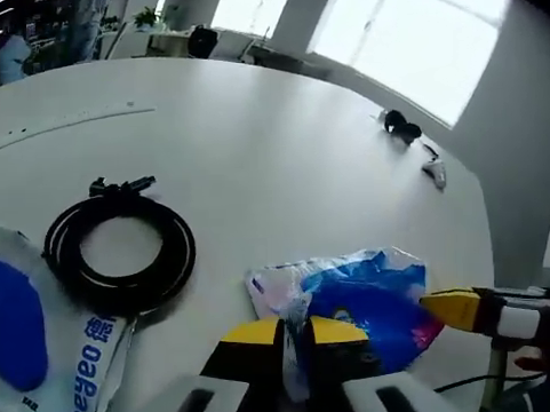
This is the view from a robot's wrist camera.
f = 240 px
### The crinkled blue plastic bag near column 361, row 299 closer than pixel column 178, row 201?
Yes

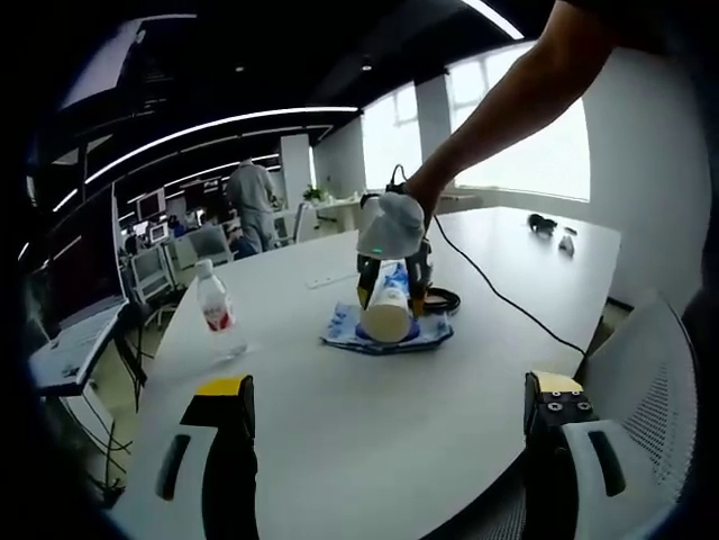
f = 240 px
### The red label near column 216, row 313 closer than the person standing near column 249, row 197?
Yes

